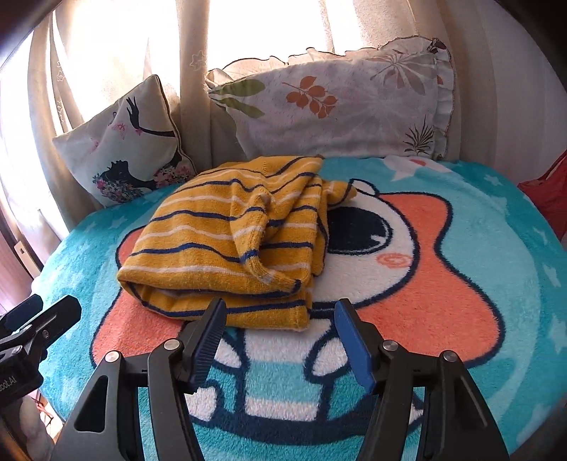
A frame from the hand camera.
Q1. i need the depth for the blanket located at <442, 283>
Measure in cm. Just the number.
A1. 16.2

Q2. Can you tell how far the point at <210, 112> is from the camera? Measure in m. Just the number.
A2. 0.387

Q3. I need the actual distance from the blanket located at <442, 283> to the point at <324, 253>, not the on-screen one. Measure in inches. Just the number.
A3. 4.9

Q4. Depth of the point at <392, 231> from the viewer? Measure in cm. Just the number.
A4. 22.8

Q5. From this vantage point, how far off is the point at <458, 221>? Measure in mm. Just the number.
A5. 211

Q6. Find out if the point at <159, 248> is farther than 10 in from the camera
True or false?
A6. False.

